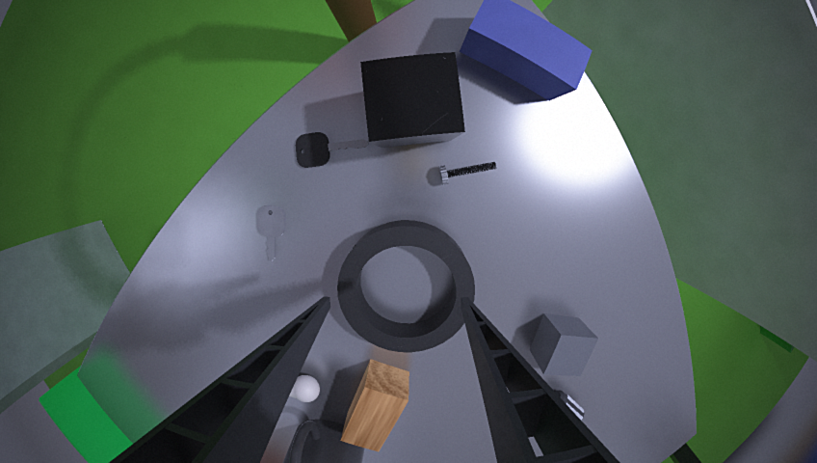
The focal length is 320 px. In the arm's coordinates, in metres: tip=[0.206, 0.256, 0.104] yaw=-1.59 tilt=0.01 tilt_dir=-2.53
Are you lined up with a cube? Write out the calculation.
Cube: at (563, 345)
Where the gripper would land: (402, 242)
Offset right in the picture ≈ 0.130 m
Offset up in the picture ≈ -0.080 m
Picture right, in the arm's axes = (cos(yaw), sin(yaw)) = (cos(-1.59), sin(-1.59)) = (-0.019, -1.000)
Picture up, in the arm's axes = (-sin(yaw), cos(yaw)) = (1.000, -0.019)
Move = offset right × picture right + offset up × picture up = 0.130 × (-0.019, -1.000) + (-0.080) × (1.000, -0.019) = (-0.082, -0.128) m
Target = tip + move = (0.206, 0.256) + (-0.082, -0.128) = (0.124, 0.128) m
Length of the move = √((-0.082)² + (-0.128)²) = 0.152 m
Lined up (within 0.02 m)? 0.152 ≥ 0.02, so no
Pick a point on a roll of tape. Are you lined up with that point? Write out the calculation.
Roll of tape: at (390, 329)
Where the gripper would land: (402, 242)
Offset right in the picture ≈ -0.012 m
Offset up in the picture ≈ -0.070 m
Picture right, in the arm's axes = (cos(yaw), sin(yaw)) = (cos(-1.59), sin(-1.59)) = (-0.019, -1.000)
Picture up, in the arm's axes = (-sin(yaw), cos(yaw)) = (1.000, -0.019)
Move = offset right × picture right + offset up × picture up = -0.012 × (-0.019, -1.000) + (-0.070) × (1.000, -0.019) = (-0.070, 0.013) m
Target = tip + move = (0.206, 0.256) + (-0.070, 0.013) = (0.136, 0.269) m
Length of the move = √((-0.070)² + 0.013²) = 0.071 m
Lined up (within 0.02 m)? 0.071 ≥ 0.02, so no
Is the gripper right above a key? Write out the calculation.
Key: at (320, 149)
Where the gripper would land: (402, 242)
Offset right in the picture ≈ -0.062 m
Offset up in the picture ≈ 0.075 m
Picture right, in the arm's axes = (cos(yaw), sin(yaw)) = (cos(-1.59), sin(-1.59)) = (-0.019, -1.000)
Picture up, in the arm's axes = (-sin(yaw), cos(yaw)) = (1.000, -0.019)
Move = offset right × picture right + offset up × picture up = -0.062 × (-0.019, -1.000) + 0.075 × (1.000, -0.019) = (0.076, 0.061) m
Target = tip + move = (0.206, 0.256) + (0.076, 0.061) = (0.282, 0.317) m
Length of the move = √(0.076² + 0.061²) = 0.097 m
Lined up (within 0.02 m)? 0.097 ≥ 0.02, so no
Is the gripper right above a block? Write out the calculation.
Block: at (412, 99)
Where the gripper would land: (402, 242)
Offset right in the picture ≈ 0.009 m
Offset up in the picture ≈ 0.096 m
Picture right, in the arm's axes = (cos(yaw), sin(yaw)) = (cos(-1.59), sin(-1.59)) = (-0.019, -1.000)
Picture up, in the arm's axes = (-sin(yaw), cos(yaw)) = (1.000, -0.019)
Move = offset right × picture right + offset up × picture up = 0.009 × (-0.019, -1.000) + 0.096 × (1.000, -0.019) = (0.096, -0.011) m
Target = tip + move = (0.206, 0.256) + (0.096, -0.011) = (0.302, 0.245) m
Length of the move = √(0.096² + (-0.011)²) = 0.097 m
Lined up (within 0.02 m)? 0.097 ≥ 0.02, so no
